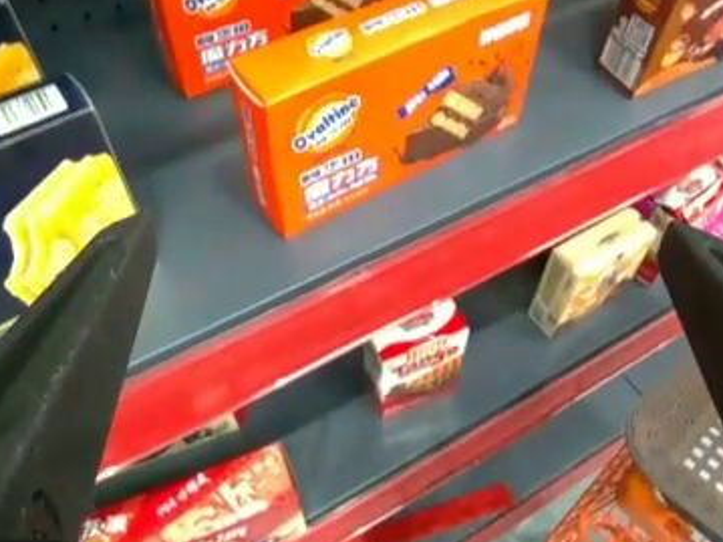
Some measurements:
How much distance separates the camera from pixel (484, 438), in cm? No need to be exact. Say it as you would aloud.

seventy-seven centimetres

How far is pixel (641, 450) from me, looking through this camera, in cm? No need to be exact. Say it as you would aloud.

thirty-seven centimetres

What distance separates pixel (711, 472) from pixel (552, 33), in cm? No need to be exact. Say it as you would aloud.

thirty-three centimetres

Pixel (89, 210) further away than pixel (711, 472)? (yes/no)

no

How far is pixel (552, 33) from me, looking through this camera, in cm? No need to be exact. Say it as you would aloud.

forty-eight centimetres

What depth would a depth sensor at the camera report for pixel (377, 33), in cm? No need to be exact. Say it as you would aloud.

thirty-two centimetres

